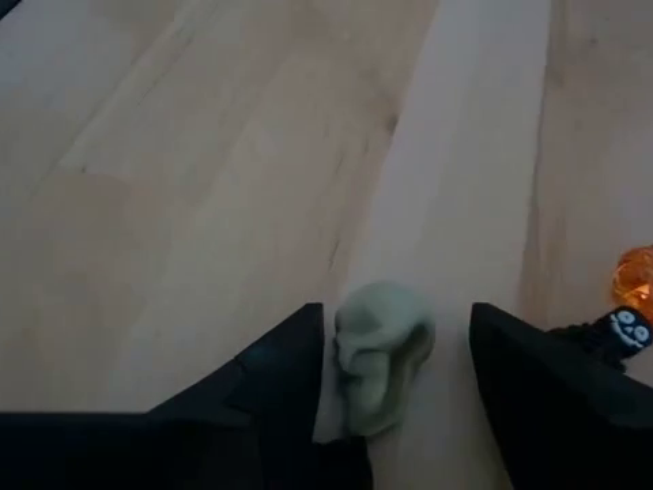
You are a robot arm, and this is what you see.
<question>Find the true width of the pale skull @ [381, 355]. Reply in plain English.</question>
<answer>The pale skull @ [381, 355]: about 2.0 cm.</answer>
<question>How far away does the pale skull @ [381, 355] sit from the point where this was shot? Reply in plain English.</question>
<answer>It's 9.7 cm away.</answer>
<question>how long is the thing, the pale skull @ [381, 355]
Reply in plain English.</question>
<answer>Somewhere around 3.3 cm.</answer>
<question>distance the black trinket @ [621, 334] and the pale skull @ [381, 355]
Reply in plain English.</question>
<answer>Just about 5.3 cm.</answer>
